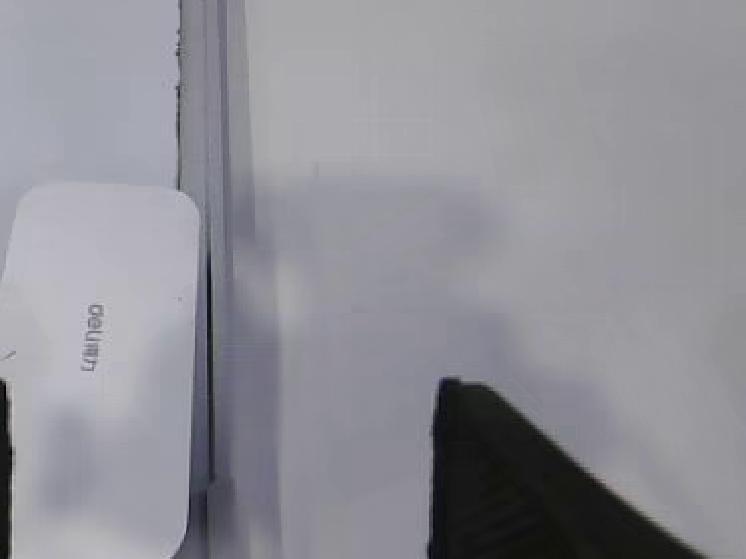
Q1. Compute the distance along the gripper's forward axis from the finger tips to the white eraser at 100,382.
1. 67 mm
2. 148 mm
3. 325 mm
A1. 2. 148 mm

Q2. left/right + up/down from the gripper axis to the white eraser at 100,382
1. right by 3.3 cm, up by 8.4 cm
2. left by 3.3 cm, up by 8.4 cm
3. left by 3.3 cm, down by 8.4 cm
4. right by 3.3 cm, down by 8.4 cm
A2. 3. left by 3.3 cm, down by 8.4 cm

